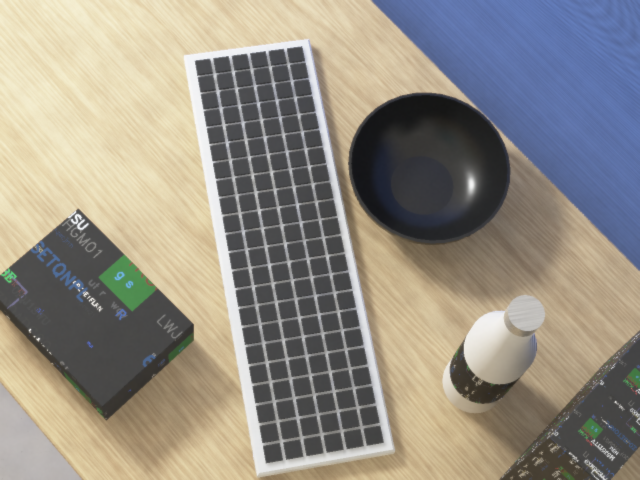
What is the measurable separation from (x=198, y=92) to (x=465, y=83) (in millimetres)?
470

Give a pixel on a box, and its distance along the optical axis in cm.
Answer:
(93, 313), 125.1 cm

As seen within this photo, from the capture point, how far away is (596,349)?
1.34m

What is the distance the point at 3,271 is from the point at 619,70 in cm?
66.2

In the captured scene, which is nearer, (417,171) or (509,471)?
(509,471)

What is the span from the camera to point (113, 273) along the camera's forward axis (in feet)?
4.15

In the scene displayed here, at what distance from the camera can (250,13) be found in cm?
143.1

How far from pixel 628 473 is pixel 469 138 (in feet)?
1.18

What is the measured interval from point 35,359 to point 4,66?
0.31 m

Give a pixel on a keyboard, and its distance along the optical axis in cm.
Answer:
(286, 260), 132.5 cm

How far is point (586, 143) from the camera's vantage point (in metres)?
1.59

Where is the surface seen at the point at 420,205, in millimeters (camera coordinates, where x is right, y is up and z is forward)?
(100, 34, 1368)

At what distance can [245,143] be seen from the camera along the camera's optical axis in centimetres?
136.5

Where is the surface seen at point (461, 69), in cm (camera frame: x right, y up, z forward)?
(17.7, 21.3, 171.7)

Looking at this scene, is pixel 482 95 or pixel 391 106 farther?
pixel 482 95

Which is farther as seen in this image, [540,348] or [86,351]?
[540,348]

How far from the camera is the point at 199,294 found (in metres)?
1.32

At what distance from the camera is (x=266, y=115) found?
1.37 m

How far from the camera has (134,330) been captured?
1.25m
